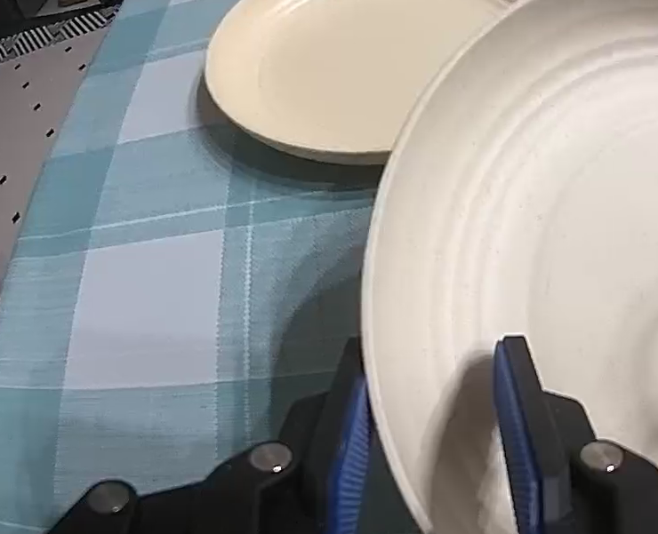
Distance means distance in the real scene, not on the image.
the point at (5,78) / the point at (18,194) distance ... 21.5 inches
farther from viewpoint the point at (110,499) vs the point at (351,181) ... The point at (351,181)
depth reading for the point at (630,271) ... 5.0 inches
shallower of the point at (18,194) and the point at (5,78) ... The point at (18,194)
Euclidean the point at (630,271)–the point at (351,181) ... 5.5 inches
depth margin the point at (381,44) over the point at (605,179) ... 6.2 inches
